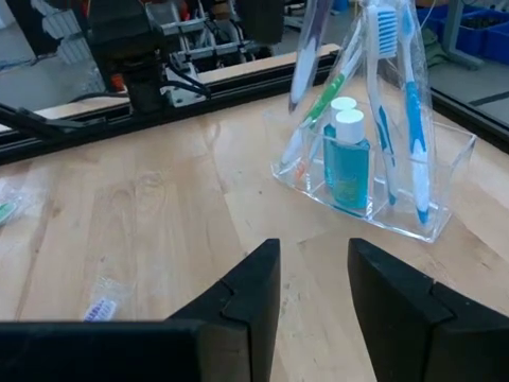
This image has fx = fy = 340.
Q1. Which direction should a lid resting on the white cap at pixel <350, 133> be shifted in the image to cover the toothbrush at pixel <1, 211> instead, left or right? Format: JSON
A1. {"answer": "left"}

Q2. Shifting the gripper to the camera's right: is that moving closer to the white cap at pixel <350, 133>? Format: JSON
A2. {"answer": "yes"}

